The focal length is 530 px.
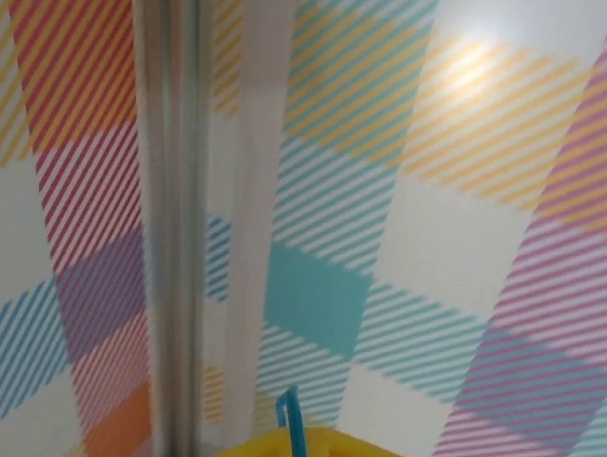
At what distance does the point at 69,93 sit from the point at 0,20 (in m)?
0.057

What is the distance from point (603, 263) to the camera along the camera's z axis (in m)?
0.312

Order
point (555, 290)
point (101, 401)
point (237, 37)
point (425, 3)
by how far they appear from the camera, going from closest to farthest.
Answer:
point (425, 3) → point (555, 290) → point (237, 37) → point (101, 401)

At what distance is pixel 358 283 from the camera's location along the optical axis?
40.3 centimetres

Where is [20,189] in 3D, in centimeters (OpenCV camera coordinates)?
(-16.4, -2.3, 30.6)

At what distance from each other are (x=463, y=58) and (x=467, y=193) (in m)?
0.081

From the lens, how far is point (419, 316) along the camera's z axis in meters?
0.389

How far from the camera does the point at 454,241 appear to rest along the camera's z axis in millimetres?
352

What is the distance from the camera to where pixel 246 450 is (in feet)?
0.260

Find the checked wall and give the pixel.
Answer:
(483, 201)

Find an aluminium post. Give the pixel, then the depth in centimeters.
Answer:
(168,201), 41.3 centimeters

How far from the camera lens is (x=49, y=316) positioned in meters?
0.361

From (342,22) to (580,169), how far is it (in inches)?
6.44

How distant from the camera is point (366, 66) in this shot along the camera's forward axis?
332mm

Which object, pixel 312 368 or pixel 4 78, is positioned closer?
pixel 4 78

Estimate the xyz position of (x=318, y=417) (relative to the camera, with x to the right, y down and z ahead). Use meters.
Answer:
(0.014, 0.177, 0.487)

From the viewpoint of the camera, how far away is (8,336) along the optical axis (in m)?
0.334

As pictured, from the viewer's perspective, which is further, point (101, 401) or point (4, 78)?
point (101, 401)

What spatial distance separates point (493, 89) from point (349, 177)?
10.9cm
